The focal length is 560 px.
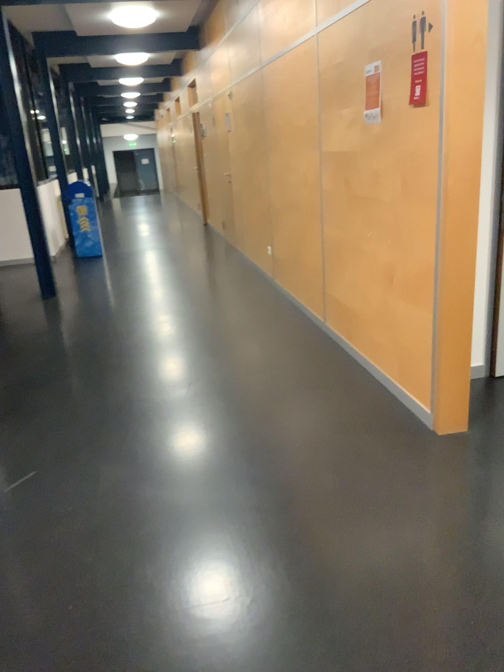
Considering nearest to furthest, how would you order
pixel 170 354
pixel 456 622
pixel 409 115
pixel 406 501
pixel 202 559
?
pixel 456 622 → pixel 202 559 → pixel 406 501 → pixel 409 115 → pixel 170 354

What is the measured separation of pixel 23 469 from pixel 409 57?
8.55 ft

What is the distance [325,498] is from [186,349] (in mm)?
2101

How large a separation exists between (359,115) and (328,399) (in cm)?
159

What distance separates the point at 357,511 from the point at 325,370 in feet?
4.91

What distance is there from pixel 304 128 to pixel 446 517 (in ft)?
9.57

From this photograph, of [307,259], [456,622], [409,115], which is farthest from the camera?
[307,259]

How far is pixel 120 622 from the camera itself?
1.78 metres

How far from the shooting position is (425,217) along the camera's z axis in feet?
8.32

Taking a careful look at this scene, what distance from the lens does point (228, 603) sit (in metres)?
1.82

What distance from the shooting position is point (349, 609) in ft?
5.78

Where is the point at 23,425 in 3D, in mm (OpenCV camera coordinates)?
(-1280, 545, 3162)

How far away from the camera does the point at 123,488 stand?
8.18ft

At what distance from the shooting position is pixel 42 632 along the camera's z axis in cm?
176

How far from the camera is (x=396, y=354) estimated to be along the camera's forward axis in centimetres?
306

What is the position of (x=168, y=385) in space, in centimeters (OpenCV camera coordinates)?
(-53, 36, 357)

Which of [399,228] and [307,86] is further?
[307,86]

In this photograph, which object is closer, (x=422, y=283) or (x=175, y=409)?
(x=422, y=283)

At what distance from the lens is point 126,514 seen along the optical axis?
231 cm

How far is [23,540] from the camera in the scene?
2.19m

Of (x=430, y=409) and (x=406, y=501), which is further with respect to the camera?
(x=430, y=409)

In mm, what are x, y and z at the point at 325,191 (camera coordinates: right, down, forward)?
(505, -926, 3795)

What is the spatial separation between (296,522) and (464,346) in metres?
1.12
